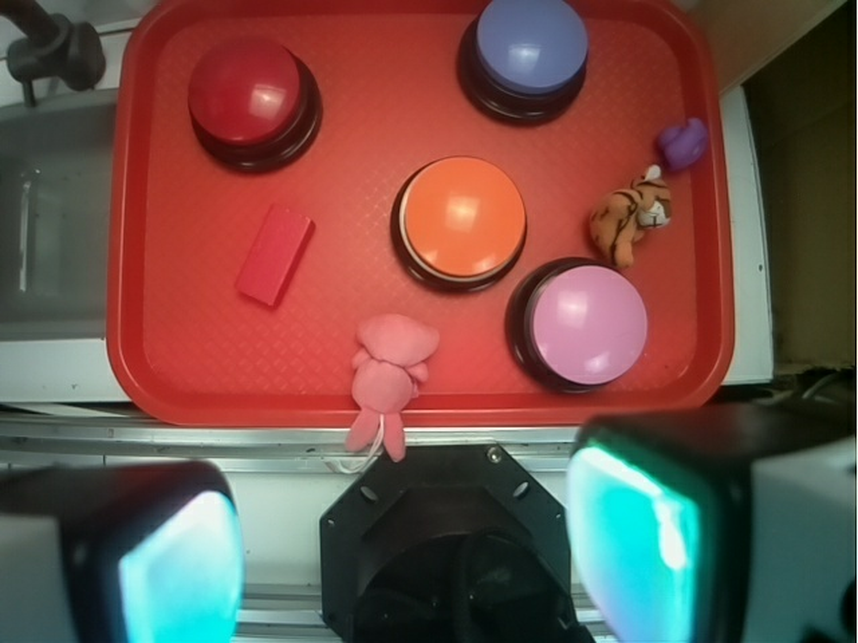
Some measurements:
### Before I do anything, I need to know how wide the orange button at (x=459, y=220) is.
Approx. 78 mm.

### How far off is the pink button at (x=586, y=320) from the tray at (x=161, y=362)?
Approx. 268 mm.

